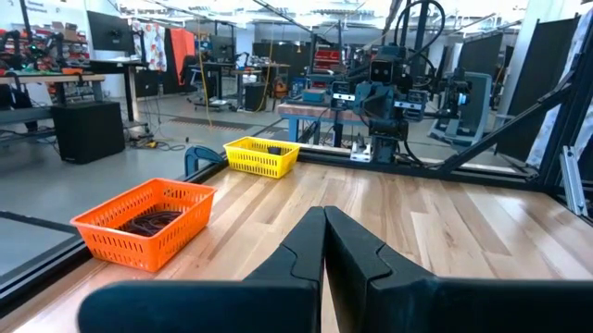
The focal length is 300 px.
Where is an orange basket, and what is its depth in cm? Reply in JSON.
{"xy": [143, 252], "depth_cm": 33.1}
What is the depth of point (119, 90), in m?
4.526
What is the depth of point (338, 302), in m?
0.082
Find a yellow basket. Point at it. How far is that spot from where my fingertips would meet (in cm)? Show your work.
Where the fingertips would meet: pixel (326, 221), depth: about 11.0 cm
Yellow basket: pixel (250, 158), depth: about 66.3 cm
Ahead = object depth - fingertip depth = 66.3 - 11.0 = 55.3 cm
Right of the fingertips: about -11.6 cm
Down from the fingertips: about -4.2 cm
Distance = sqrt(ahead^2 + right^2 + down^2) = sqrt(55.3^2 + (-11.6)^2 + (-4.2)^2) = 56.7 cm
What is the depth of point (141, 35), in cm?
429.3
